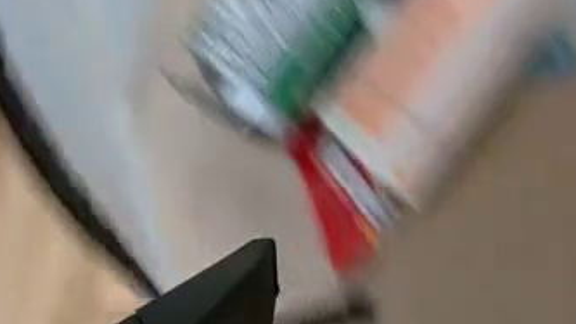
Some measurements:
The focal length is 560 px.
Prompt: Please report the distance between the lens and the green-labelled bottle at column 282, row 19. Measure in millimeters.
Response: 244 mm

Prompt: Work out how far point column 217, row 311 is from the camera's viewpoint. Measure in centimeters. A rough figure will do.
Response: 8 cm

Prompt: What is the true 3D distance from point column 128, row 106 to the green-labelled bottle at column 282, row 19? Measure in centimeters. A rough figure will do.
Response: 13 cm

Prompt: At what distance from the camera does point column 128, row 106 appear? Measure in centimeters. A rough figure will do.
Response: 33 cm

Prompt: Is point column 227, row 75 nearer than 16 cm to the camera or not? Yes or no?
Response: no

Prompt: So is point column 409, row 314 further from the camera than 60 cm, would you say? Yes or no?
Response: no

